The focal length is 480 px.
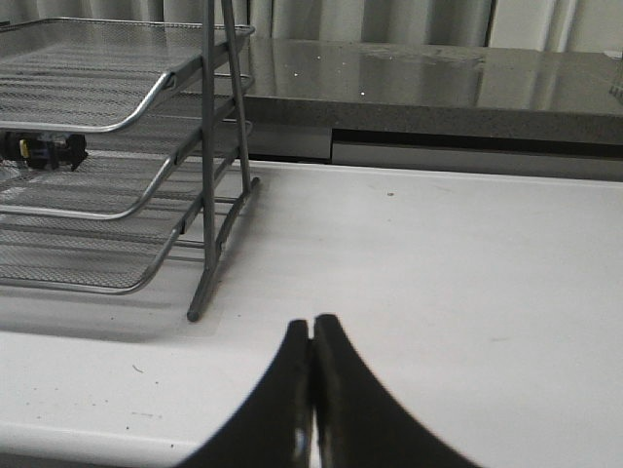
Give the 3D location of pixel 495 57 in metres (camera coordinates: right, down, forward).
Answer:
(0.404, -0.356, 1.040)

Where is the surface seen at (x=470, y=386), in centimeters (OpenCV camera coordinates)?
(11.4, 11.5, 33.9)

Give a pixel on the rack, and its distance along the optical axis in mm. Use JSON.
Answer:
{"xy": [107, 117], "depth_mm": 326}

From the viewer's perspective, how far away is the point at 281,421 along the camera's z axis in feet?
0.233

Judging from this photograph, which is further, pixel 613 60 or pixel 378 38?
pixel 378 38

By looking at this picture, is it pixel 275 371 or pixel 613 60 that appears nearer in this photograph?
pixel 275 371

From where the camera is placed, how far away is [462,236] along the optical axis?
1.731 feet

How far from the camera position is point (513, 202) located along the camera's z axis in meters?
0.606

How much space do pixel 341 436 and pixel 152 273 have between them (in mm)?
313

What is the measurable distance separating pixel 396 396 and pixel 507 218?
318 millimetres

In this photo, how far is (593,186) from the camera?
654 mm

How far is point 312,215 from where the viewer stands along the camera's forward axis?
22.19 inches

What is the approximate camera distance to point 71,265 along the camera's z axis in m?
0.442

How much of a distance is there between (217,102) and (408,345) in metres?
0.283

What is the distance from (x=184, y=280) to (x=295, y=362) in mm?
370

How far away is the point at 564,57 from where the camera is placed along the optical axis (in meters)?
1.069

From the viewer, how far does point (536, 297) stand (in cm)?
43.3

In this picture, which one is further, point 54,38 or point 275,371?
point 54,38
